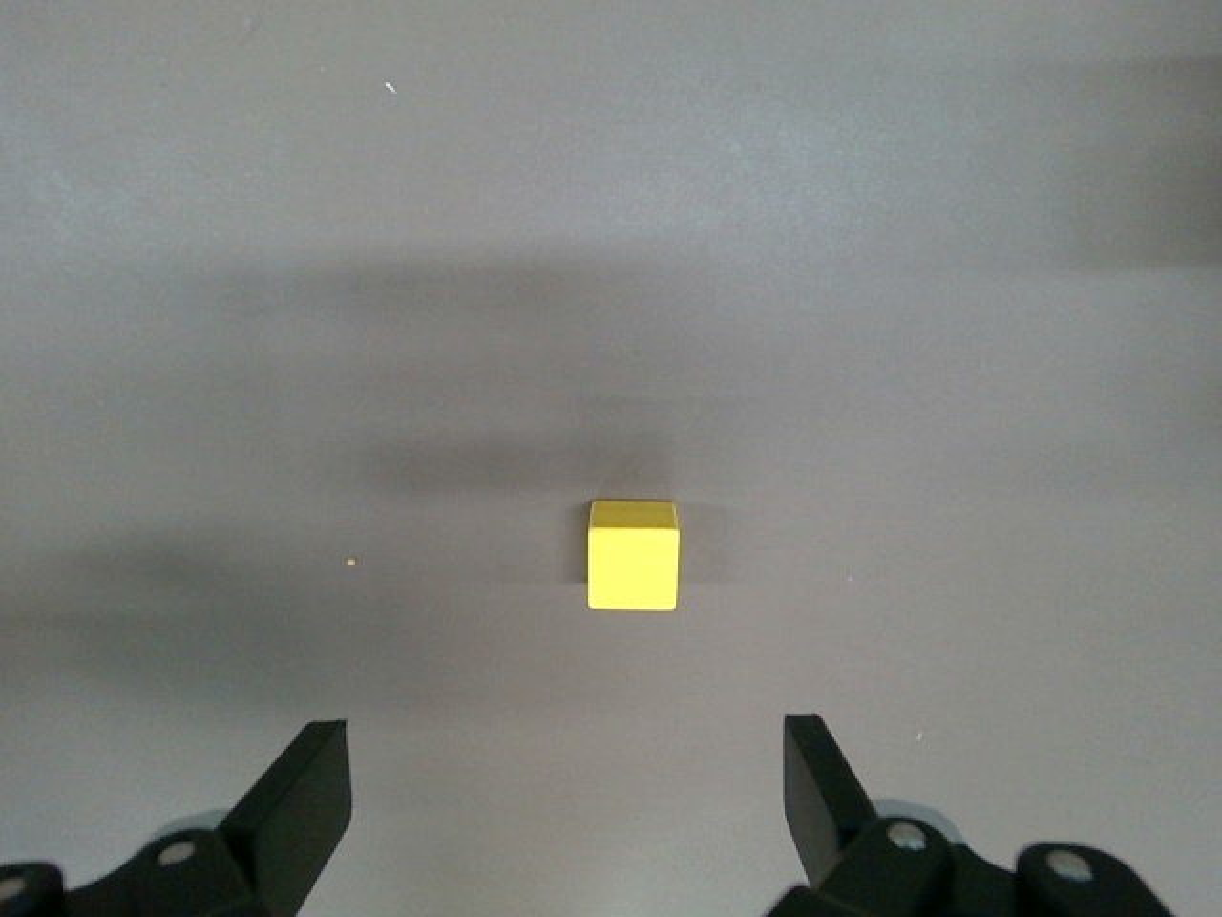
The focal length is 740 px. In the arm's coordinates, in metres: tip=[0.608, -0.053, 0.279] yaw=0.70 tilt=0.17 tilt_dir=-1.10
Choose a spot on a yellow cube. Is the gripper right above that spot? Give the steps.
Yellow cube: pixel (634, 533)
Where the gripper would land: (611, 428)
Gap right in the picture ≈ 0.014 m
Gap up in the picture ≈ -0.048 m
Picture right, in the arm's axes = (cos(yaw), sin(yaw)) = (cos(0.70), sin(0.70)) = (0.765, 0.644)
Picture up, in the arm's axes = (-sin(yaw), cos(yaw)) = (-0.644, 0.765)
Move = gap right * picture right + gap up * picture up = 0.014 * (0.765, 0.644) + (-0.048) * (-0.644, 0.765) = (0.042, -0.028) m
Target = tip + move = (0.608, -0.053) + (0.042, -0.028) = (0.650, -0.081) m
Distance to move = sqrt(0.042^2 + (-0.028)^2) = 0.050 m
Lined up (within 0.02 m)? 0.050 >= 0.02, so no
